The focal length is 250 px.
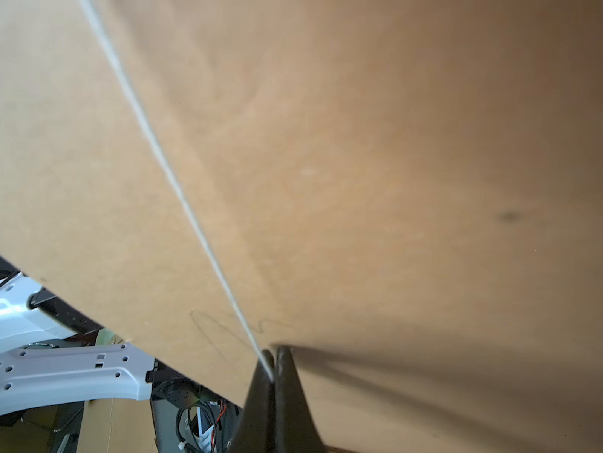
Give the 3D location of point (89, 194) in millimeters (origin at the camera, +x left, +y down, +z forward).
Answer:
(51, -7, 55)

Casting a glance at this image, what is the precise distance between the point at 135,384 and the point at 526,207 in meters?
0.41

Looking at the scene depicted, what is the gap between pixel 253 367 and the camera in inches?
4.54

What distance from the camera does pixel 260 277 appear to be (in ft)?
0.23

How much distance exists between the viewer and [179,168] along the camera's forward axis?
0.05 meters

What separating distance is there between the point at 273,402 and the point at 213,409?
0.43 meters

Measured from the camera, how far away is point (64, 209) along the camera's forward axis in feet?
0.19

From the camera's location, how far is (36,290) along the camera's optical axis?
0.599ft

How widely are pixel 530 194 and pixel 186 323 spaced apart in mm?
106

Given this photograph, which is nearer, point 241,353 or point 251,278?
point 251,278

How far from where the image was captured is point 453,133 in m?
0.04

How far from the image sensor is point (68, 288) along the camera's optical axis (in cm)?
9.0

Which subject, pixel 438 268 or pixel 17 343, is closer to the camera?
pixel 438 268

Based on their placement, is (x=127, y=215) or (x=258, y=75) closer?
(x=258, y=75)

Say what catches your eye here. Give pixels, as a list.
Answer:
- thin pale string (174, 184)

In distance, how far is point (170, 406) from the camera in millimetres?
492

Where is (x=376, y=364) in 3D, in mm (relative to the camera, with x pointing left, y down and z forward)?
(-24, 43, 89)

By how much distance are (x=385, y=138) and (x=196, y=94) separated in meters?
0.03
